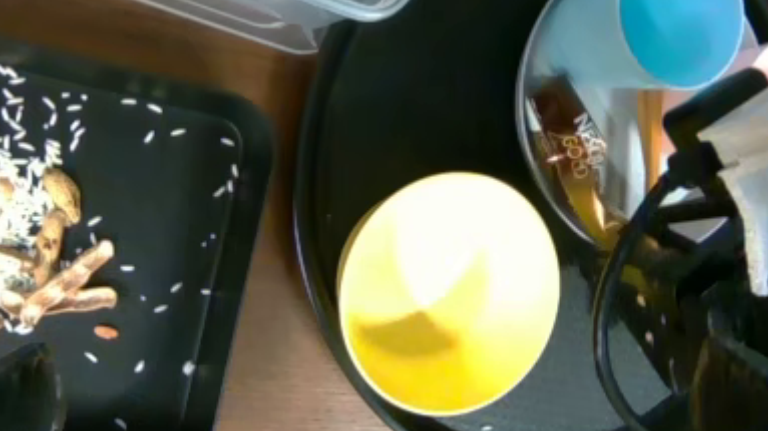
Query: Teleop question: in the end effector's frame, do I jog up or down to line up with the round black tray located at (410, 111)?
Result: down
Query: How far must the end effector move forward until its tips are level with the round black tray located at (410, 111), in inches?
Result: 10.4 inches
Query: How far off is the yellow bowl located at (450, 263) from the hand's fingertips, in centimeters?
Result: 27.8 centimeters
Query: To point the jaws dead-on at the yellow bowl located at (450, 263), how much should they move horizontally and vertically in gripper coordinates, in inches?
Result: right: 1.5 inches / down: 5.9 inches
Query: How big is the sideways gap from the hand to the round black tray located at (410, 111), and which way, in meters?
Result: right: 0.016 meters
